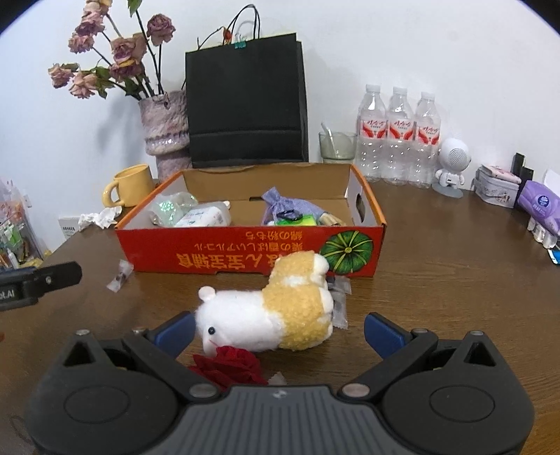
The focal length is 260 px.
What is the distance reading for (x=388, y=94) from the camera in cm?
47.2

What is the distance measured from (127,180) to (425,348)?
608mm

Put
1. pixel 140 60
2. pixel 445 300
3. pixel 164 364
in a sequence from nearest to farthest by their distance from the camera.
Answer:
1. pixel 164 364
2. pixel 445 300
3. pixel 140 60

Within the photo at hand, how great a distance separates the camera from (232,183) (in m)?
0.475

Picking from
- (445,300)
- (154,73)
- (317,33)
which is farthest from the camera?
(154,73)

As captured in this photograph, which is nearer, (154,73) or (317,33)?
(317,33)

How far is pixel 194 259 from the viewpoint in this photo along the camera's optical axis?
0.983ft

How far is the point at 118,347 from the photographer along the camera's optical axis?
0.075 m

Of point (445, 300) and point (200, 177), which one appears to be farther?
point (200, 177)

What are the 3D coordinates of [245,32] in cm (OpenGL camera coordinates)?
(-8.3, 51.5, -44.2)

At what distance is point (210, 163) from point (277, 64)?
0.857 feet

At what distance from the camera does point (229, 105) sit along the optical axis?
466 mm

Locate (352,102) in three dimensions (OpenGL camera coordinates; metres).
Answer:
(0.162, 0.340, -0.507)

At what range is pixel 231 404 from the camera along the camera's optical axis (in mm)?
50

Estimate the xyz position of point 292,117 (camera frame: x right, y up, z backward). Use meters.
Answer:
(0.022, 0.255, -0.448)

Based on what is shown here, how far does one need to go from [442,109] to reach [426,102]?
0.064m

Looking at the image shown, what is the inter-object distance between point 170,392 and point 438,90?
674 mm

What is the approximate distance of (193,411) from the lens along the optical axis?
47 millimetres

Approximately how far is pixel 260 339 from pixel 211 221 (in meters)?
0.196

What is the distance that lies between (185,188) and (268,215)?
22.8cm

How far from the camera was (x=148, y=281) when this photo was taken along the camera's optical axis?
0.311m

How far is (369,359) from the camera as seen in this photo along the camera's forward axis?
8.21 inches

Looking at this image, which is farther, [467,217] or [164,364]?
[467,217]
